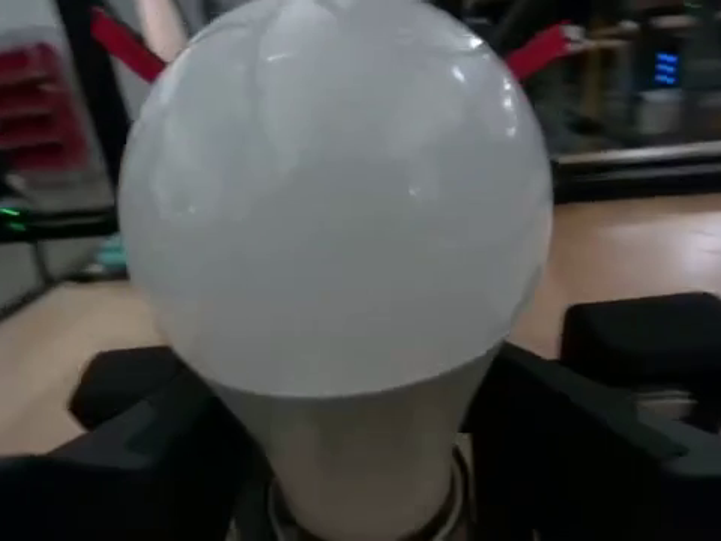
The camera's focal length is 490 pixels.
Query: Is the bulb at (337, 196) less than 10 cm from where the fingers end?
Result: yes
